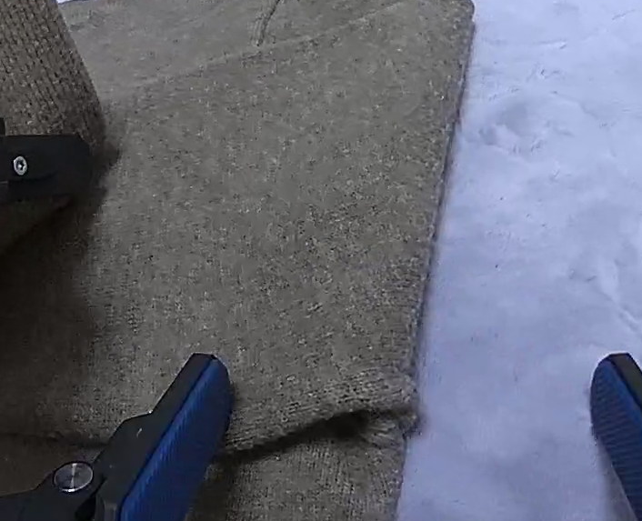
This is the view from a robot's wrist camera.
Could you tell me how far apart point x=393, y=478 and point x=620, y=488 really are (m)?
about 0.050 m

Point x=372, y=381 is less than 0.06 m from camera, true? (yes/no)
no

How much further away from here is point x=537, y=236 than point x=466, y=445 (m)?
about 0.024 m

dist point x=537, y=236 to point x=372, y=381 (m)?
about 0.060 m

